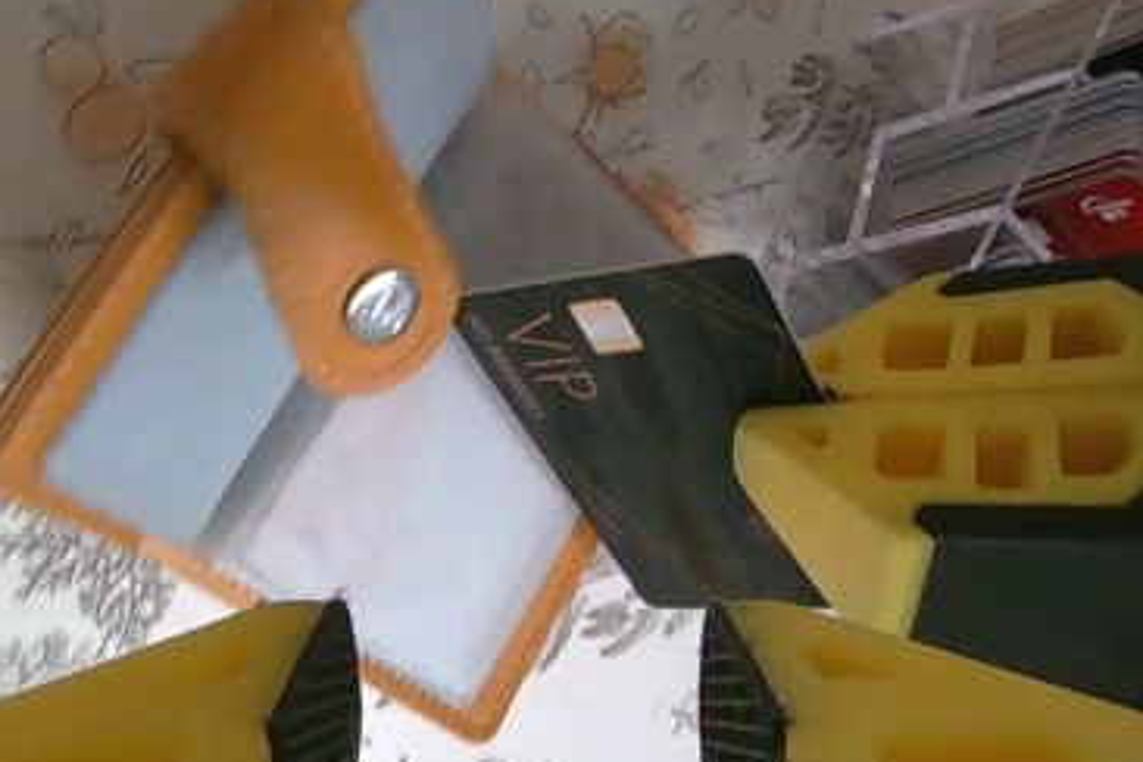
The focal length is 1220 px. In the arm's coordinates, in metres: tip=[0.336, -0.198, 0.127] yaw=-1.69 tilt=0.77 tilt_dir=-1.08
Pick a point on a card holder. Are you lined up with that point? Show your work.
Card holder: pixel (201, 413)
Going straight down, the gripper lands at: (159, 470)
Offset right in the picture ~ 0.007 m
Offset up in the picture ~ 0.006 m
Picture right, in the arm's axes = (cos(yaw), sin(yaw)) = (cos(-1.69), sin(-1.69)) = (-0.119, -0.993)
Picture up, in the arm's axes = (-sin(yaw), cos(yaw)) = (0.993, -0.119)
Move = offset right * picture right + offset up * picture up = 0.007 * (-0.119, -0.993) + 0.006 * (0.993, -0.119) = (0.005, -0.008) m
New position = tip + move = (0.336, -0.198) + (0.005, -0.008) = (0.341, -0.206) m
Length of the move = sqrt(0.005**2 + (-0.008)**2) = 0.009 m
Lined up (within 0.02 m)? 0.009 < 0.02, so yes
